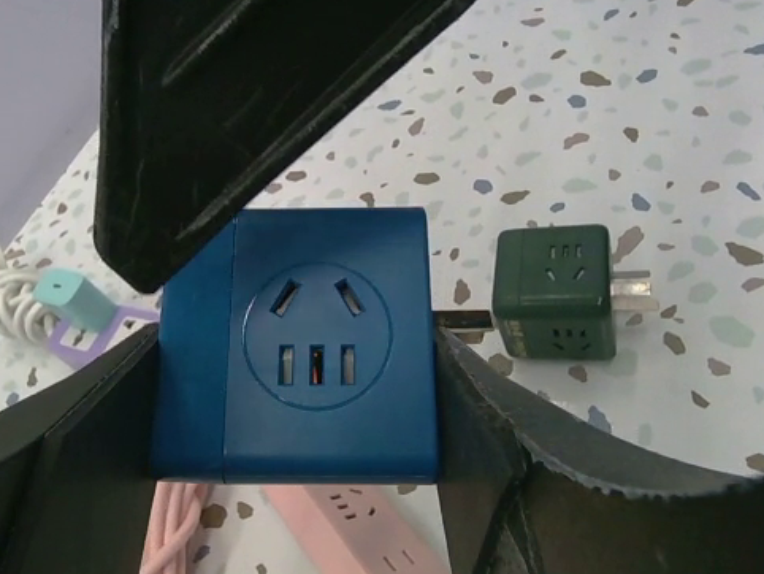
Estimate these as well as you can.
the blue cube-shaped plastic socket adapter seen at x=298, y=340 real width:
5.6 cm
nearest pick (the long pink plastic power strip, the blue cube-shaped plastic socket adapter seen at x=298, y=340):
the blue cube-shaped plastic socket adapter
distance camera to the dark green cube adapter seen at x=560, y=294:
30.5 cm
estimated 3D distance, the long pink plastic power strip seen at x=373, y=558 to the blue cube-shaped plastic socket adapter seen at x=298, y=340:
19.4 cm
